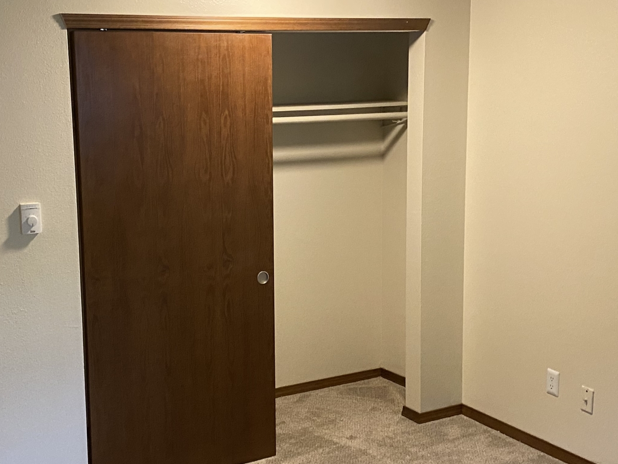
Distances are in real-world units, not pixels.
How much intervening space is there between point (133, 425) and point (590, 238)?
2013mm

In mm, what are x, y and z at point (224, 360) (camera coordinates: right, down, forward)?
(-361, 548, 3828)

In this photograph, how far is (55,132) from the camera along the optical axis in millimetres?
3325

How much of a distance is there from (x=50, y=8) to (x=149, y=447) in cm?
179

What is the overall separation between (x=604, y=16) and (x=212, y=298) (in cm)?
192

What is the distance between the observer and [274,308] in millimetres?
4220

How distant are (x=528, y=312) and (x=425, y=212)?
648mm

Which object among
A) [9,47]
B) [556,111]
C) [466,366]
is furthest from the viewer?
[466,366]

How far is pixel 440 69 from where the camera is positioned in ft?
13.7

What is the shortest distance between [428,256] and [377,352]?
96cm

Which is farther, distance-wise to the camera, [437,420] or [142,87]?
[437,420]

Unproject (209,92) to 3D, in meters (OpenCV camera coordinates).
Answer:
(-0.40, -0.56, 3.60)

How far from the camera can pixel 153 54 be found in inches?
136

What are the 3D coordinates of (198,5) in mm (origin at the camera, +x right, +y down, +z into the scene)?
(-437, -894, 3546)

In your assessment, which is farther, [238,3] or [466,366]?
[466,366]

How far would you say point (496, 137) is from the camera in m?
4.16

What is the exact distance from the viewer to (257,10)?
12.1 feet

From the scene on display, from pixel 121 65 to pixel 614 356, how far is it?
226cm

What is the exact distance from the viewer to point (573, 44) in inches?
147

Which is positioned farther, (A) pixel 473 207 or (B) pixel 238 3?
(A) pixel 473 207

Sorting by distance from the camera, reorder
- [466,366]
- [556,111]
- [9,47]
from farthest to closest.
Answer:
[466,366] → [556,111] → [9,47]

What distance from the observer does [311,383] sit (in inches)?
191

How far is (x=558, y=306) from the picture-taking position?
12.9 feet
